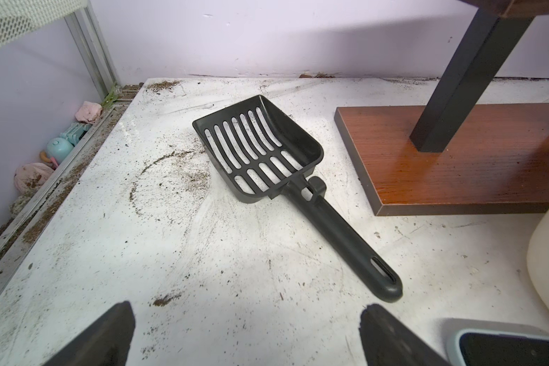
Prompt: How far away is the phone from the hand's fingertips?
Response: roughly 176 mm

